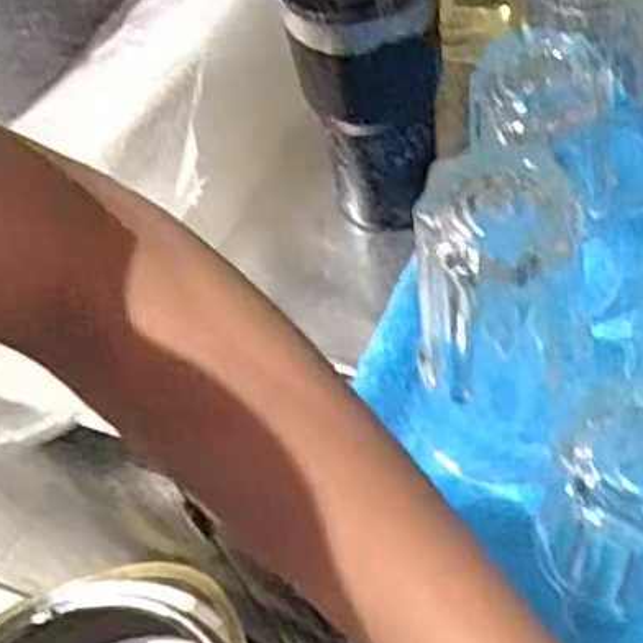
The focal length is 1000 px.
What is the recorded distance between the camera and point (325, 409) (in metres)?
0.28

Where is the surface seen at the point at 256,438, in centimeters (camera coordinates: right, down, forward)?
(-1.6, 3.1, 26.9)

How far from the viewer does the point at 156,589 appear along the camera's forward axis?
0.74 metres

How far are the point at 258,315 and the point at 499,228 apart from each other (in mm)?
151

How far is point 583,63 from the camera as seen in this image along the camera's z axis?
1.435ft

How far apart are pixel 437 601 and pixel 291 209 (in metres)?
0.41

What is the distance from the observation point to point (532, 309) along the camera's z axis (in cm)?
43.7

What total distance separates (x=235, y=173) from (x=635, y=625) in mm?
364

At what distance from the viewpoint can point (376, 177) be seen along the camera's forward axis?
55.3 cm

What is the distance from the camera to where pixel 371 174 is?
552mm

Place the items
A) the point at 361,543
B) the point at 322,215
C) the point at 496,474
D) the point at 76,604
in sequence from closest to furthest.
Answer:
the point at 361,543 < the point at 496,474 < the point at 322,215 < the point at 76,604

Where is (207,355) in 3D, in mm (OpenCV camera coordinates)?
(-29, 9, 268)

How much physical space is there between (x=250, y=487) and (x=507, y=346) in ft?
0.69

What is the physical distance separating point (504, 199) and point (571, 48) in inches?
3.86

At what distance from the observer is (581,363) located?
44.3cm

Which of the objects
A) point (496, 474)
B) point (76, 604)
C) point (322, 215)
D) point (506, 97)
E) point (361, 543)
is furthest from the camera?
point (76, 604)

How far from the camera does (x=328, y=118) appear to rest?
513 millimetres

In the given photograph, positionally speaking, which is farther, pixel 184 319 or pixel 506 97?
pixel 506 97

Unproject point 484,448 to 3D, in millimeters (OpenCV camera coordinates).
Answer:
(80, 62, 480)

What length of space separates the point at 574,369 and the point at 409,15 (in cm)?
17.7

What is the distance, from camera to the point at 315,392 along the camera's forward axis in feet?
0.91

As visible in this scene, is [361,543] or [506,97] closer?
[361,543]
